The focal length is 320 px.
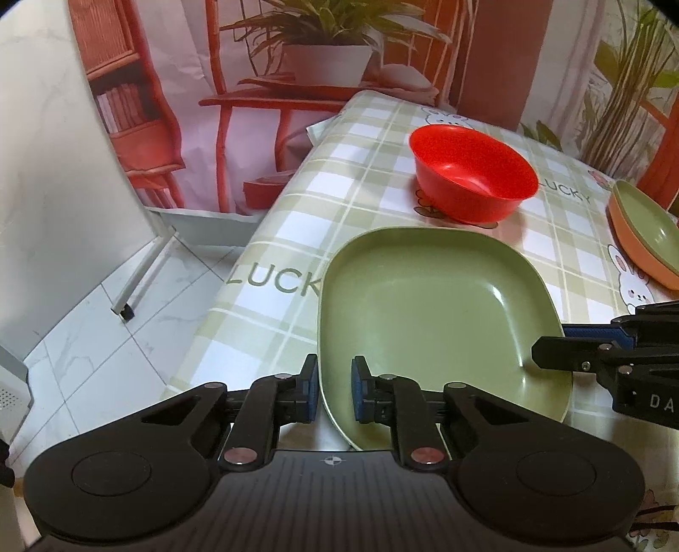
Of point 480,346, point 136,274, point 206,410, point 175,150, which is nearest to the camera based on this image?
point 206,410

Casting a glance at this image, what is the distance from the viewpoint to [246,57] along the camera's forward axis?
400mm

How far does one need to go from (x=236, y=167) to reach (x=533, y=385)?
595 millimetres

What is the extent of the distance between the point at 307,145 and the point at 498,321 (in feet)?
1.537

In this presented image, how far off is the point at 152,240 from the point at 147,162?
42.0cm

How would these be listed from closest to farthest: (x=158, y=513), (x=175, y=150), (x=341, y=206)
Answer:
(x=158, y=513) < (x=341, y=206) < (x=175, y=150)

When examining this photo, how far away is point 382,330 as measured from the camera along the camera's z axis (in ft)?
0.595

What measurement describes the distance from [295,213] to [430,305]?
0.126m

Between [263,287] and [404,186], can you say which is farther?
[404,186]

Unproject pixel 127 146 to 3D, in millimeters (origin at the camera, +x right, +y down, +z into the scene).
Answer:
(-461, -310, 530)

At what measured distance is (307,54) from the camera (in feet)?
1.301

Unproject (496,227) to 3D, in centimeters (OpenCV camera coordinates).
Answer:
(13.9, -5.2, 24.8)

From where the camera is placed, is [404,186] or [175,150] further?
[175,150]

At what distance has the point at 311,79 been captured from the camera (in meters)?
0.443

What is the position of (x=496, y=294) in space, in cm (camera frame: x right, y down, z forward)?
(10.6, 0.4, 19.2)

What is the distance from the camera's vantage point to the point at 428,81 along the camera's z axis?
16.15 inches

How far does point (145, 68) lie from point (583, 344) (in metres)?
0.676

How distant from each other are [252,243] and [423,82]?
1.326 feet

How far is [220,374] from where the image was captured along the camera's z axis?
0.535 feet

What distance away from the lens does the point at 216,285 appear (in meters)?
0.853

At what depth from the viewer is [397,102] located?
41.2cm

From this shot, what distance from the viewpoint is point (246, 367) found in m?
0.167

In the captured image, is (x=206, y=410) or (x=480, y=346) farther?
(x=480, y=346)
